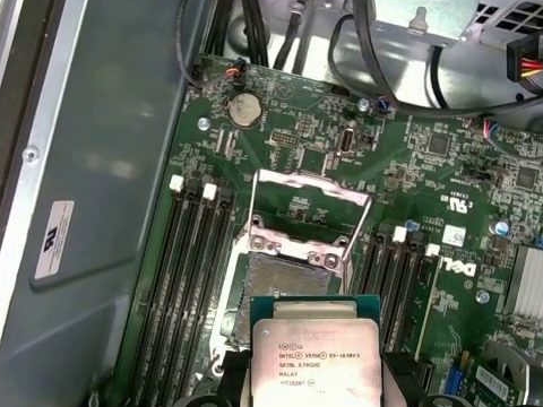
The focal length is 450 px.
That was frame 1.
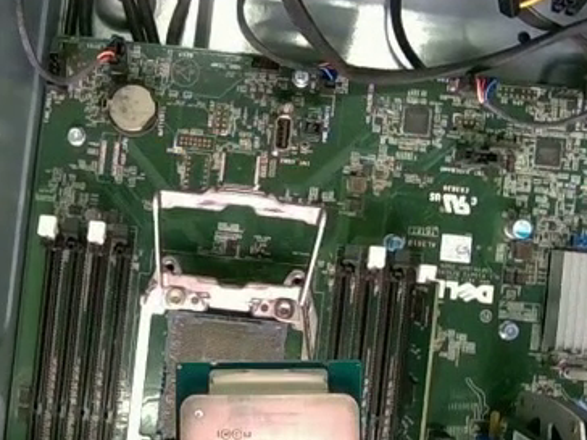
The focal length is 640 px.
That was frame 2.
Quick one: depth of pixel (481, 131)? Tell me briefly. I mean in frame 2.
It's 28.5 centimetres away.
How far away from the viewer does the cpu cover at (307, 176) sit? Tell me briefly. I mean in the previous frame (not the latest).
28.0 centimetres from the camera.
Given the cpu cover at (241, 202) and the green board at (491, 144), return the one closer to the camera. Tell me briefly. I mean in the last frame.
The cpu cover sits closer.
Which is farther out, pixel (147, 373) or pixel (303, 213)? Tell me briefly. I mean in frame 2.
The farther one is pixel (147, 373).
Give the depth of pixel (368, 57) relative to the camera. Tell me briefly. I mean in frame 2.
I'd say 29.4 centimetres.
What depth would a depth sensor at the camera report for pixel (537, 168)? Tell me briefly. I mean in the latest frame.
It's about 28.7 centimetres away.
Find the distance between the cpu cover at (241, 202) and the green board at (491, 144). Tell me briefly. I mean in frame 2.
Best guess: 12.5 centimetres.
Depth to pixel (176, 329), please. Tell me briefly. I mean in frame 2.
26.9 centimetres from the camera.
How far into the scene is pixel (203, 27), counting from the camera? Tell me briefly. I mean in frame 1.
Approximately 28.6 centimetres.
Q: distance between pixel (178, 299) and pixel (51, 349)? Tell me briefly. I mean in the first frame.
Just about 9.0 centimetres.
